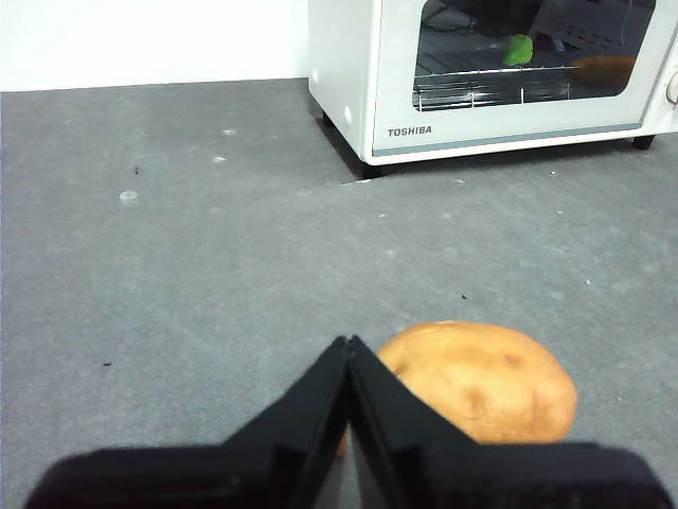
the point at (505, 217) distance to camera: 40.5 cm
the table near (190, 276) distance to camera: 33.0 cm
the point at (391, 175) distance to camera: 46.4 cm
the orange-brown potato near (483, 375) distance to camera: 19.1 cm
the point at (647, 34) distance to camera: 43.5 cm
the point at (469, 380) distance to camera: 18.9 cm
